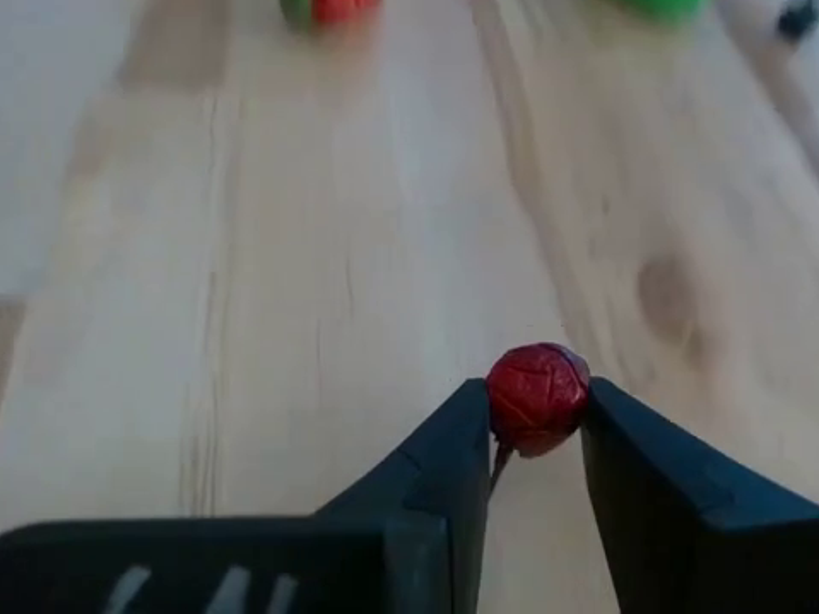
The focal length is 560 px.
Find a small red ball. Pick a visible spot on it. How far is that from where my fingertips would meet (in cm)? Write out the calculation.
Where the fingertips would meet: at (543, 403), depth ≈ 10.9 cm
Small red ball: at (537, 380), depth ≈ 9.5 cm
Forward = object depth - fingertip depth = 9.5 - 10.9 = -1.4 cm
Right of the fingertips ≈ -0.2 cm
Down from the fingertips ≈ -0.6 cm
Distance = √(forward² + right² + down²) = √((-1.4)² + (-0.2)² + (-0.6)²) = 1.5 cm
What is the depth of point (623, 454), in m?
0.080
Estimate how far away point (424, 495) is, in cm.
6.3
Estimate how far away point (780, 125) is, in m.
0.191
